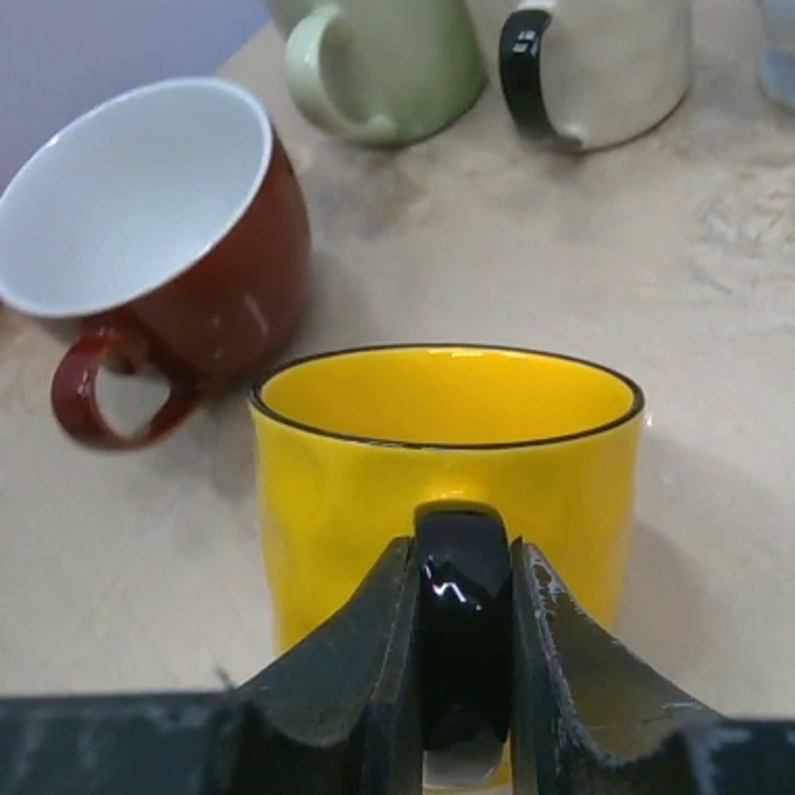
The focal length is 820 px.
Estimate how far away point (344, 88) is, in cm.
33.5
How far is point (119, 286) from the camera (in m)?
0.32
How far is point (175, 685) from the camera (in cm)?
27.5
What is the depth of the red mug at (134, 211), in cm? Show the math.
True size ≈ 11.7 cm
Edges: (85, 112), (222, 386)
Size in the image = √((222 − 85)² + (386 − 112)²) = 306 px
Depth = focal length × true size ÷ size in the image = 820 × 11.7 ÷ 306 = 31.4 cm
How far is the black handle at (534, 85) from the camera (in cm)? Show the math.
True size ≈ 4.6 cm
Edges: (517, 12), (549, 146)
Size in the image = √((549 − 517)² + (146 − 12)²) = 138 px
Depth = focal length × true size ÷ size in the image = 820 × 4.6 ÷ 138 = 27.3 cm
